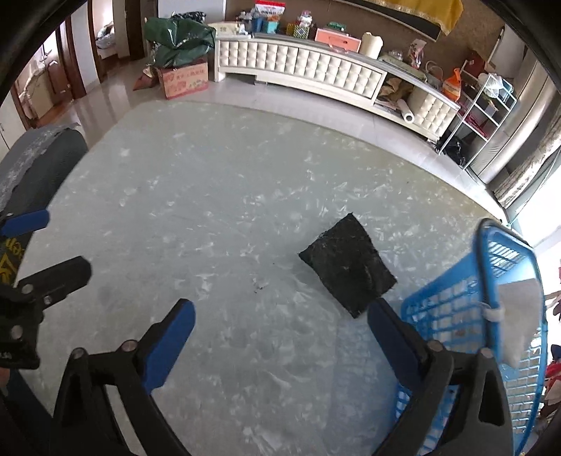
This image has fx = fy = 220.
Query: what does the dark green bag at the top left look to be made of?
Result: Thin plastic
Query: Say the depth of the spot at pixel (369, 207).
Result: 23.6 cm, roughly.
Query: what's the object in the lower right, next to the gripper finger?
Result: It's a blue basket with holes in its sides and some pale fabric inside.
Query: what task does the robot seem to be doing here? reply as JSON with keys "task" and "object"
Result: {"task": "folding or tidying laundry", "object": "black cloth"}
